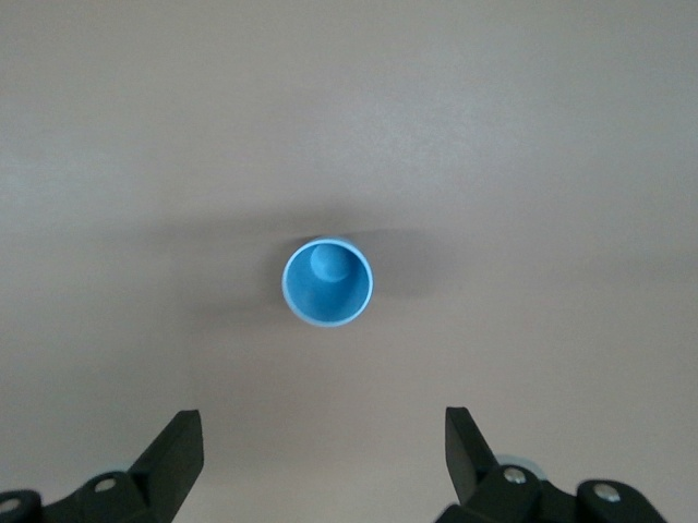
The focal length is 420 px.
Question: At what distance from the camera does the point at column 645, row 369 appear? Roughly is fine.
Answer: Roughly 19 inches from the viewpoint.

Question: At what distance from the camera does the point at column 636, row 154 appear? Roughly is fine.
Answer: Roughly 17 inches from the viewpoint.

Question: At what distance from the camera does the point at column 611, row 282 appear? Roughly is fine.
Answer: Roughly 18 inches from the viewpoint.

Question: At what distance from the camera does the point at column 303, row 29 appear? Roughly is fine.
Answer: Roughly 16 inches from the viewpoint.

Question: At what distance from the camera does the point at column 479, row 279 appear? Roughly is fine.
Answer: Roughly 18 inches from the viewpoint.

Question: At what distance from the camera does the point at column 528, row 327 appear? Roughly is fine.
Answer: Roughly 19 inches from the viewpoint.

